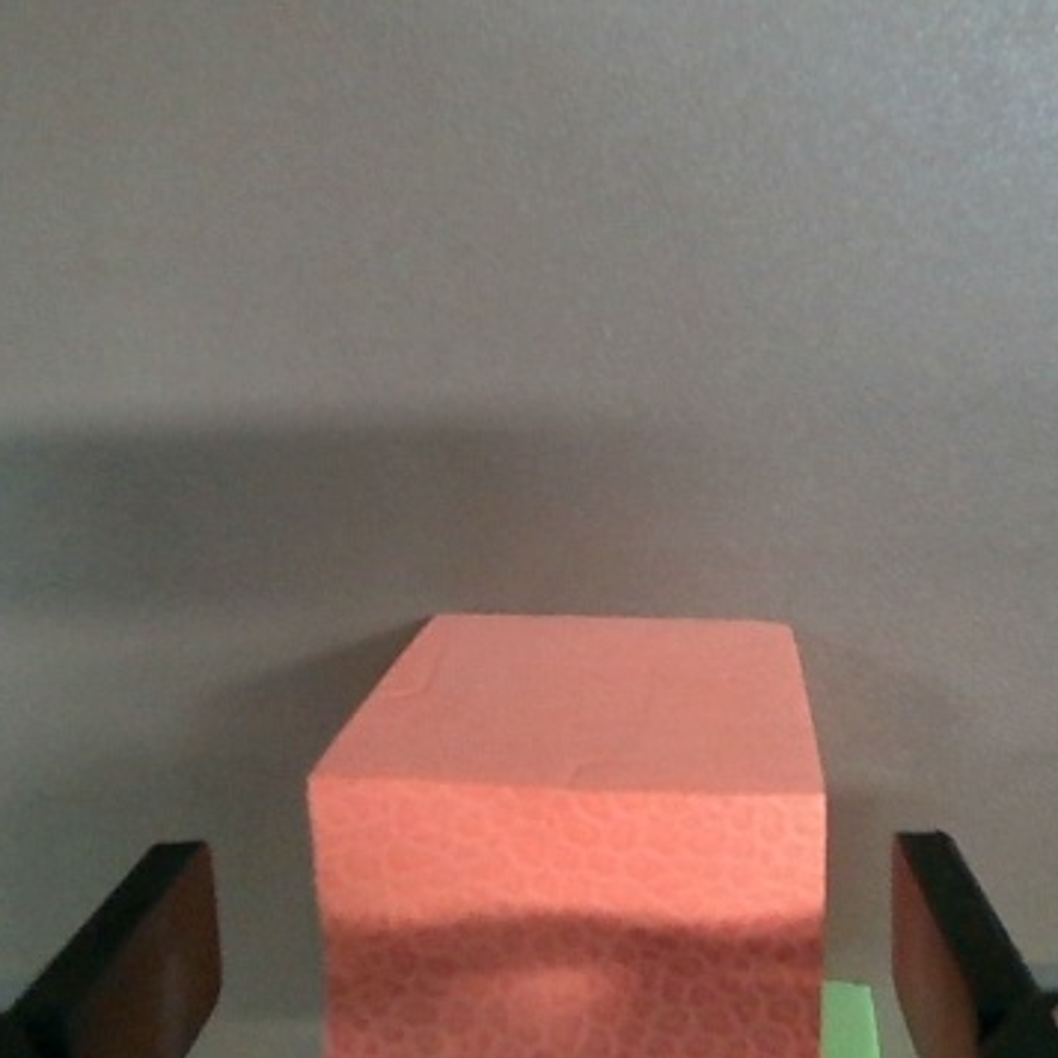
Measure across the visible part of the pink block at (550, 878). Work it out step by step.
True size ≈ 5.7 cm
Endpoints: (316, 878), (821, 878)
Size in pixels = 821 − 316 = 505 px
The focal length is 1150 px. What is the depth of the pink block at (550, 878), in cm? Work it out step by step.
Distance from the camera = focal length × true size ÷ size in pixels = 1150 × 5.7 ÷ 505 = 13.0 cm
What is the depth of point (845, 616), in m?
0.18
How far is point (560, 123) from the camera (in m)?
0.18
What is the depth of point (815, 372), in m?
0.18
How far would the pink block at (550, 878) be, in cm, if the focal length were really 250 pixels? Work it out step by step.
Distance from the camera = focal length × true size ÷ size in pixels = 250 × 5.7 ÷ 505 = 2.8 cm
